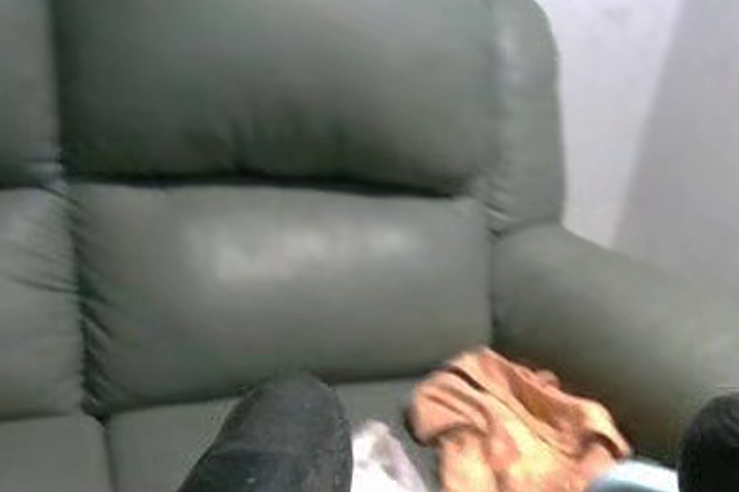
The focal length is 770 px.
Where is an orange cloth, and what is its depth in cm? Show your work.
Location: (515, 445)
Opposite edges: (438, 466), (595, 402)
Size in pixels = √((595 − 438)² + (466 − 402)²) = 170 px
Real size ≈ 20.0 cm
Distance from the camera = focal length × real size / size in pixels = 770 × 20.0 / 170 = 90.6 cm
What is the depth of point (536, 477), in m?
0.838
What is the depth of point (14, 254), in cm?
84.9
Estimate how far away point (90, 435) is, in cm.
84.1
